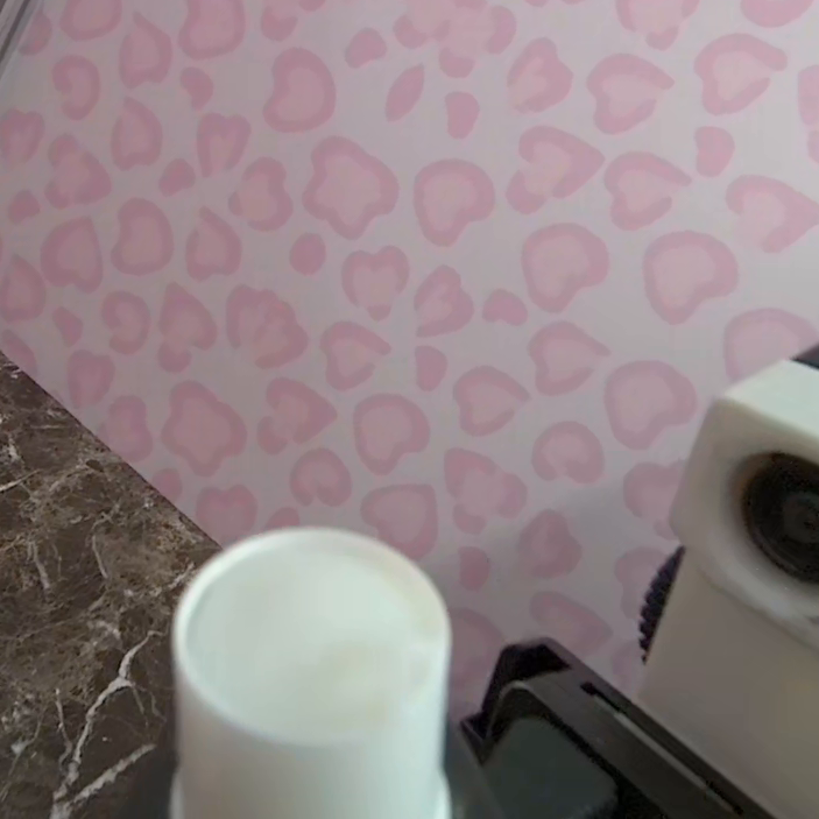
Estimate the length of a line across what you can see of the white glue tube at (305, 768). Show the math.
Physical size ≈ 2.2 cm
Edges: (177, 768), (443, 768)
Size in the image = 443 − 177 = 266 px
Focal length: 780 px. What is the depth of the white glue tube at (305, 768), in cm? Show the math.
Depth = focal length × physical size / size in the image = 780 × 2.2 / 266 = 6.5 cm
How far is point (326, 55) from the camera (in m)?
0.714
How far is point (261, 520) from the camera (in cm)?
76.3
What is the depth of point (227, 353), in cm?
76.2
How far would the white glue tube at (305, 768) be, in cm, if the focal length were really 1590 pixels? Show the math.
Depth = focal length × physical size / size in the image = 1590 × 2.2 / 266 = 13.2 cm
